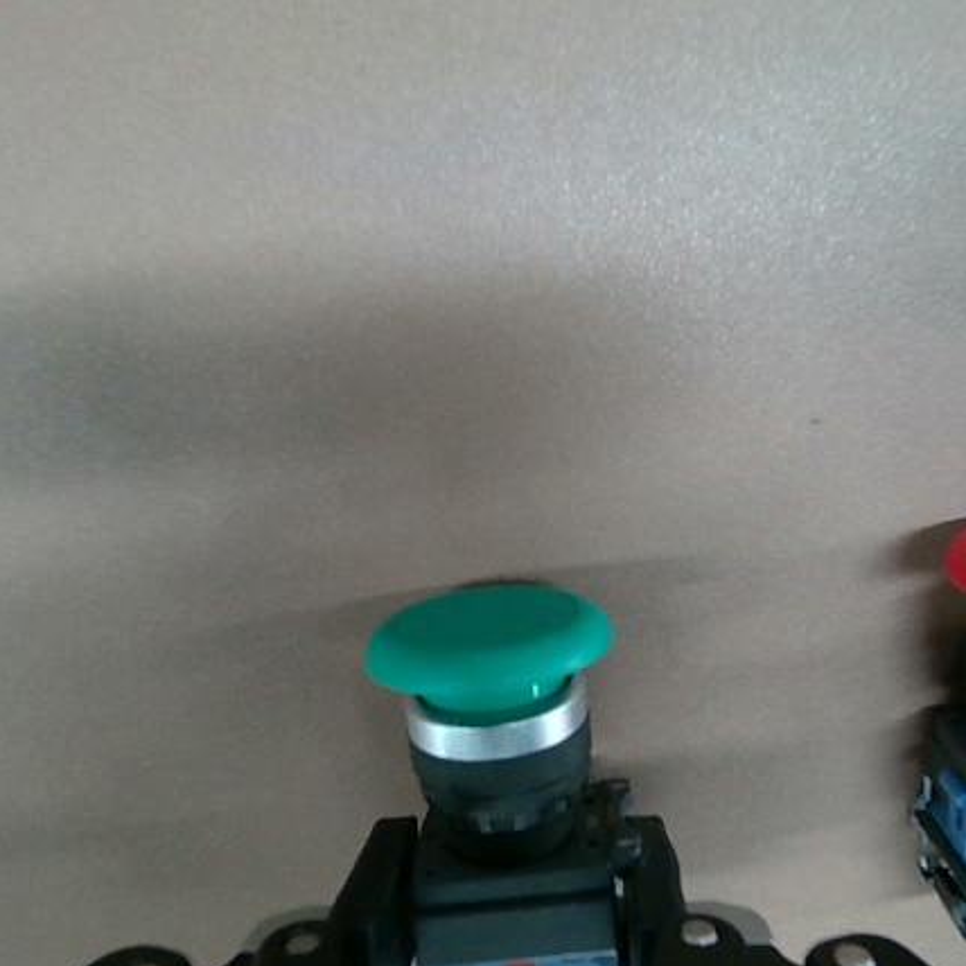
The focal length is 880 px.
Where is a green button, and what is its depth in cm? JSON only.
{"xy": [484, 653], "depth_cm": 13.1}
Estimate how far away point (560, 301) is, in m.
0.138
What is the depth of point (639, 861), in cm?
14.0
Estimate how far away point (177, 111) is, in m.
0.127
